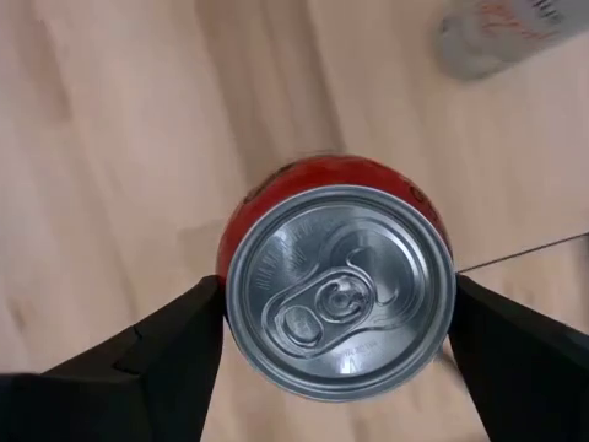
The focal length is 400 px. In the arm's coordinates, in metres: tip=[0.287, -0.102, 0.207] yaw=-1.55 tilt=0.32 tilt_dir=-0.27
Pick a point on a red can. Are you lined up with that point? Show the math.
Red can: pixel (335, 285)
Spot straight below the gripper: (342, 291)
Error right in the image ~ -0.005 m
Error up in the image ~ 0.004 m
Image right, in the arm's axes = (cos(yaw), sin(yaw)) = (cos(-1.55), sin(-1.55)) = (0.021, -1.000)
Image up, in the arm's axes = (-sin(yaw), cos(yaw)) = (1.000, 0.021)
Move = error right * image right + error up * image up = -0.005 * (0.021, -1.000) + 0.004 * (1.000, 0.021) = (0.004, 0.005) m
Goal = tip + move = (0.287, -0.102) + (0.004, 0.005) = (0.291, -0.097) m
Length of the move = sqrt(0.004**2 + 0.005**2) = 0.006 m
Lined up (within 0.02 m)? 0.006 < 0.02, so yes
